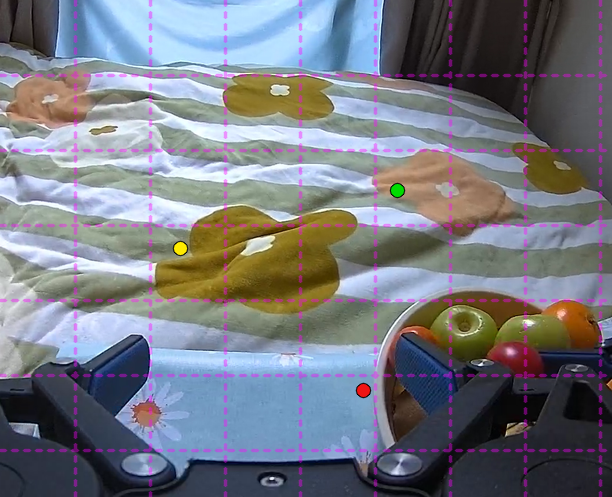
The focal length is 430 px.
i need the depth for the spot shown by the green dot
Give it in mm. Relative to the camera, the spot shown by the green dot sits at a depth of 793 millimeters.
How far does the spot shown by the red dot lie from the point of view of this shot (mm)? The distance between the lens and the spot shown by the red dot is 291 millimeters.
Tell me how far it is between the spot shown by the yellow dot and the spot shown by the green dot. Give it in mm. A straight line from the spot shown by the yellow dot to the spot shown by the green dot would be 409 millimeters long.
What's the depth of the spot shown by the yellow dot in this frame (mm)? In camera coordinates, the spot shown by the yellow dot has a depth of 632 millimeters.
